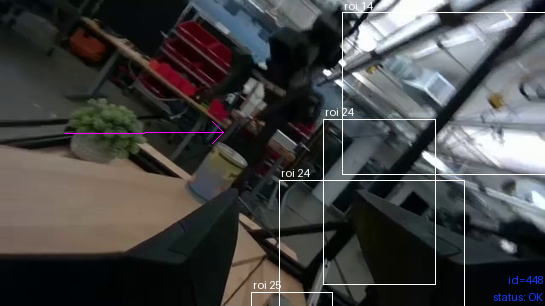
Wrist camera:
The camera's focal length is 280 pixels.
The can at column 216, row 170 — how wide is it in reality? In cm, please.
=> 6.2 centimeters wide.
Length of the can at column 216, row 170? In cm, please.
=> It measures roughly 10.0 centimeters.
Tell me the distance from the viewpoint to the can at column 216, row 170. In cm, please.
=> Around 47.2 centimeters.
